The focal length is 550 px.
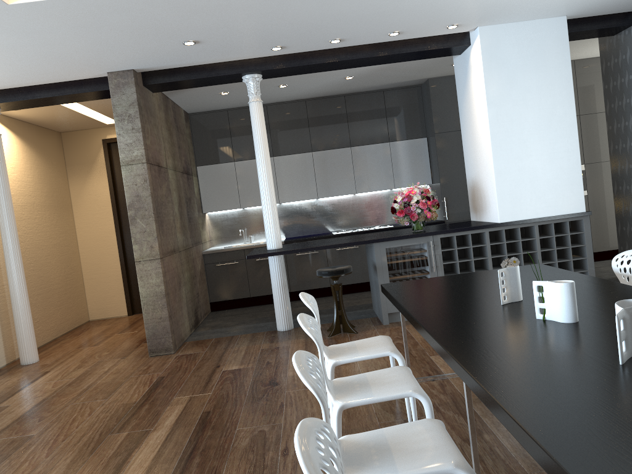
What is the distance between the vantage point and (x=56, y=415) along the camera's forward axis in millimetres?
4290

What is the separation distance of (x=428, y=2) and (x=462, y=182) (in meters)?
3.69

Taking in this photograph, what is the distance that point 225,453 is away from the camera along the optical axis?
126 inches

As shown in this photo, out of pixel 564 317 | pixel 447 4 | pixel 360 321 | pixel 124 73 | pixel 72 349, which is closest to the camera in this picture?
pixel 564 317

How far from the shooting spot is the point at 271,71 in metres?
6.02

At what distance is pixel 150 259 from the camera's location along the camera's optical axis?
18.8 feet

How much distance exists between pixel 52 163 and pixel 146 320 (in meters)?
3.71

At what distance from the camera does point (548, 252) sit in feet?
19.9

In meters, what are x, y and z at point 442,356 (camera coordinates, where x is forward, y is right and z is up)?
(2.26, 0.52, -0.49)

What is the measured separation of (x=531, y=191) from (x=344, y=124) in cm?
339

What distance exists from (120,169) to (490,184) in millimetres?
5715

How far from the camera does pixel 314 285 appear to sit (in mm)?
8085

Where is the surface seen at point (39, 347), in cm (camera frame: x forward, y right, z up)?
(707, -357, -143)

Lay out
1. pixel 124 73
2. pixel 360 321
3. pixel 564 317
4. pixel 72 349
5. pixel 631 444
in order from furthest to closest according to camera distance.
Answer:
pixel 72 349 > pixel 360 321 > pixel 124 73 > pixel 564 317 > pixel 631 444

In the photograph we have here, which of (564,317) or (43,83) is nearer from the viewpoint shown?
(564,317)

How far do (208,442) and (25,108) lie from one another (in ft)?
15.7

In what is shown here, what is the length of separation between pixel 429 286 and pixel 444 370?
2.81 feet

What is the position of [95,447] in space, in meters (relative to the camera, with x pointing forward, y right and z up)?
(3.54, -1.43, -1.36)

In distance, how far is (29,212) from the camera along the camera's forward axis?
724 centimetres

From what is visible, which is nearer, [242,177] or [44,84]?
[44,84]

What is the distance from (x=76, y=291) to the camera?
8.35 metres

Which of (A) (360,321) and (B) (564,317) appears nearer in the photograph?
(B) (564,317)

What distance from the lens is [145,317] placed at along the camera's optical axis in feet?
19.0
